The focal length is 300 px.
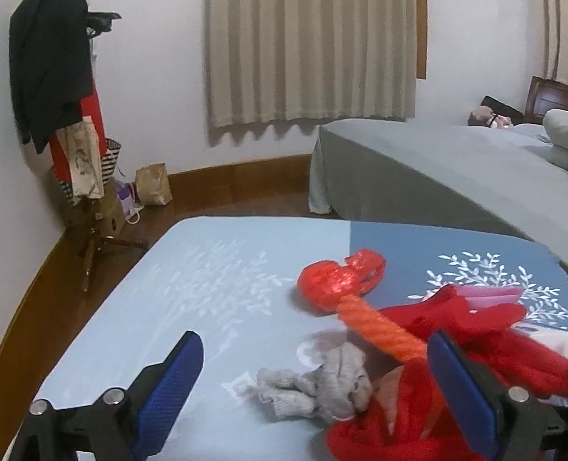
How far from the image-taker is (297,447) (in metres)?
0.16

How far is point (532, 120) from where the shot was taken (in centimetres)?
188.1

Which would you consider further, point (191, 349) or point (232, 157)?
point (232, 157)

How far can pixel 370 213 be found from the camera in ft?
4.09

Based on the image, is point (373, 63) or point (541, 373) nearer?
point (541, 373)

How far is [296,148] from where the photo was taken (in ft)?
6.95

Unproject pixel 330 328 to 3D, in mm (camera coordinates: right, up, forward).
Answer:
(41, -87, 257)

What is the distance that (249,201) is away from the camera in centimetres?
191.0

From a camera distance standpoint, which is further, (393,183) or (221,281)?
(393,183)

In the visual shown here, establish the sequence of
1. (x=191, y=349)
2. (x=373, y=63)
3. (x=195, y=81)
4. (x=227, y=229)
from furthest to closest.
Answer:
1. (x=373, y=63)
2. (x=195, y=81)
3. (x=227, y=229)
4. (x=191, y=349)

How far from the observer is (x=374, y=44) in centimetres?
181.9

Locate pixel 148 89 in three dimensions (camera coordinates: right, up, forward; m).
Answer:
(-0.884, 0.907, 1.649)

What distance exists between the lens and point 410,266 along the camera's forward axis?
1.074ft

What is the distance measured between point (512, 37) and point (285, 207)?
281.2 cm

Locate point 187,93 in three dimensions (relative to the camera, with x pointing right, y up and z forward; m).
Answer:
(-0.637, 0.884, 1.740)

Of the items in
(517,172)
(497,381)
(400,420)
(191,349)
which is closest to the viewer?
(497,381)

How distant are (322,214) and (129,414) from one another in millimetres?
1618

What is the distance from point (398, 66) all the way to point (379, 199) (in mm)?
1447

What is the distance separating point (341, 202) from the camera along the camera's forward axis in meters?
1.50

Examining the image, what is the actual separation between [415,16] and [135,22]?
2.00 meters

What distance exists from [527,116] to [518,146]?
1.10m

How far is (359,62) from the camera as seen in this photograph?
72.72 inches

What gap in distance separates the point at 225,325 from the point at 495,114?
2907 millimetres
